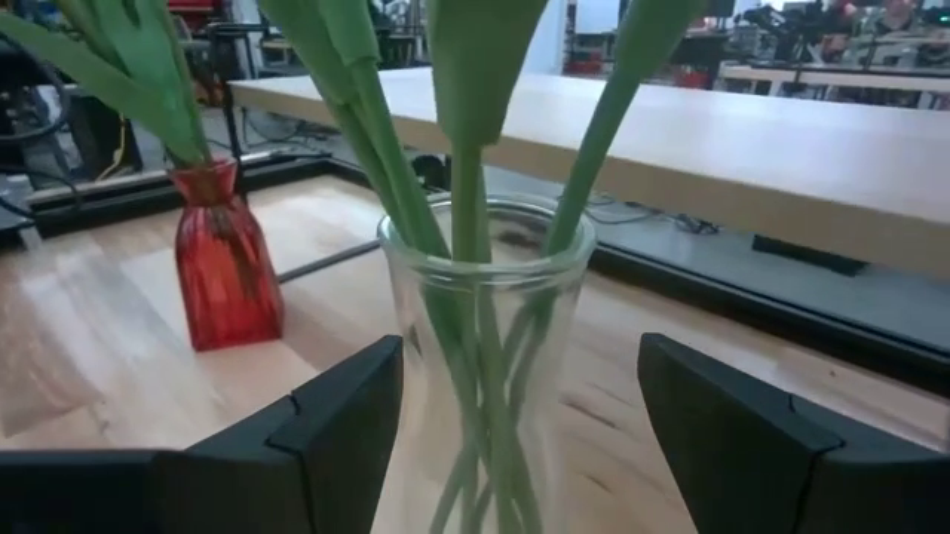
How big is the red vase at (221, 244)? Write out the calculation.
True span ≈ 10.9 cm
Edges: (206, 167), (241, 343)
Apparent span = √((241 - 206)² + (343 - 167)²) = 179 px
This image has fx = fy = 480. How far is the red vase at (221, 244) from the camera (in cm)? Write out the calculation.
Distance from the camera = focal length × true span / apparent span = 480 × 10.9 / 179 = 29.2 cm
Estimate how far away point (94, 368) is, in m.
0.278
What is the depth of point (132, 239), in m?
0.446
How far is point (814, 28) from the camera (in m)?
2.513
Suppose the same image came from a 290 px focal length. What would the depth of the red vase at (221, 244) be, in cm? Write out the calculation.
Distance from the camera = focal length × true span / apparent span = 290 × 10.9 / 179 = 17.7 cm
